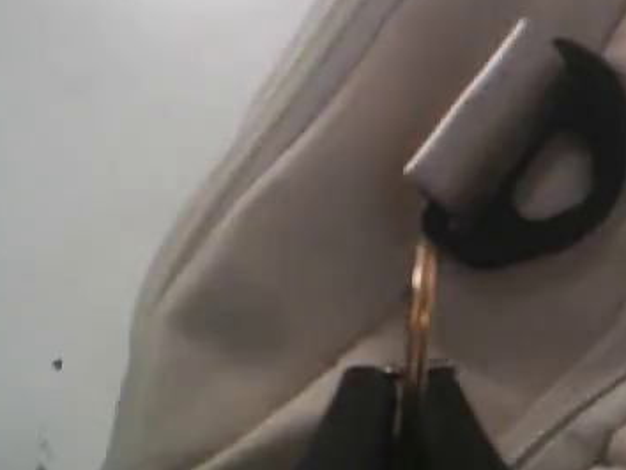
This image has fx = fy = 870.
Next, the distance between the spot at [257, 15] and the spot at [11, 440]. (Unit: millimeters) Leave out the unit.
214
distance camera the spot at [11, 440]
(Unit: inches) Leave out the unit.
14.3
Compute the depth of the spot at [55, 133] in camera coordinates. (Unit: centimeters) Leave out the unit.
43.3
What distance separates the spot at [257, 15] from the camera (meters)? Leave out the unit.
0.418
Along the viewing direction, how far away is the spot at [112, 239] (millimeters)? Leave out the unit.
390
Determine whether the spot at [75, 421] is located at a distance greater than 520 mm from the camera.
No
